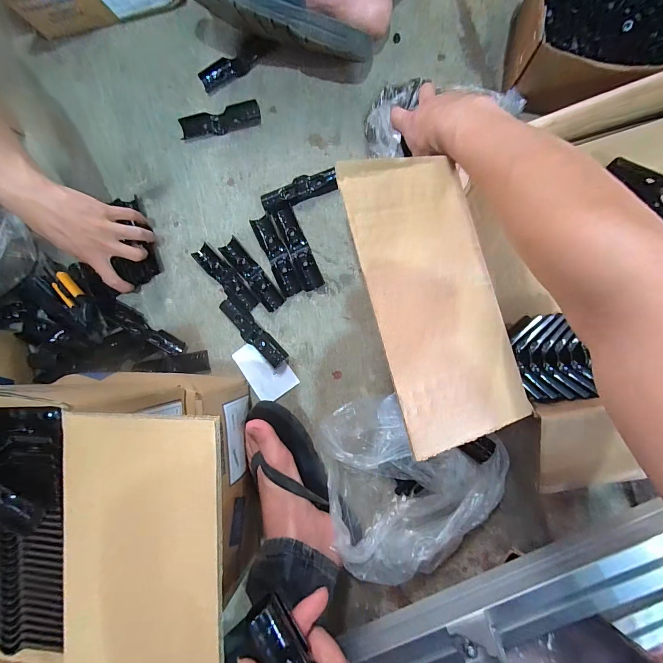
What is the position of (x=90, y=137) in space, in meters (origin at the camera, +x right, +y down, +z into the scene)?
(-0.401, -0.323, 0.535)

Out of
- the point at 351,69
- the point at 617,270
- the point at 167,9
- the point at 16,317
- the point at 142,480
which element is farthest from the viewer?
the point at 16,317

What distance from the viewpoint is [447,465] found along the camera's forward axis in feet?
1.334

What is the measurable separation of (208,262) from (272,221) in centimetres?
12.1

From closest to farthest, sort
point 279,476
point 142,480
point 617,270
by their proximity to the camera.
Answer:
point 617,270 → point 142,480 → point 279,476

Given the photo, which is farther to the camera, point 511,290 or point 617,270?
point 511,290

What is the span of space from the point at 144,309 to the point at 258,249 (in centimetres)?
22.0

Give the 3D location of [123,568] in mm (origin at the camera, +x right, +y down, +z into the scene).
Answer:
(-140, 159, 216)

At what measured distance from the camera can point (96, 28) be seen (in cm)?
53.8

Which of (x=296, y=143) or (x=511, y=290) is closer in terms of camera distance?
(x=511, y=290)

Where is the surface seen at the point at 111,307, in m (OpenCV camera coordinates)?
(-0.364, -0.039, 0.530)

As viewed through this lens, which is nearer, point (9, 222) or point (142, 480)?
point (142, 480)

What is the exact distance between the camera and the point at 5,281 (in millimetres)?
534

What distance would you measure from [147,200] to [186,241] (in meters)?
0.094

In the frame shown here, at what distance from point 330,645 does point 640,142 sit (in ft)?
1.830

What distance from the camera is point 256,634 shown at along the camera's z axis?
0.228 meters

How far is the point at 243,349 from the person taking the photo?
1.652 feet

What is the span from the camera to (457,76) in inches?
17.60

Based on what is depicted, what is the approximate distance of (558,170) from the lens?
210mm

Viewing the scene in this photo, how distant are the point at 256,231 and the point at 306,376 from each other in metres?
0.233

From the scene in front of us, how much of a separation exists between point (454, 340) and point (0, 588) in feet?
1.540

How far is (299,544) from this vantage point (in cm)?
38.9

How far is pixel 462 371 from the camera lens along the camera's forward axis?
11.21 inches
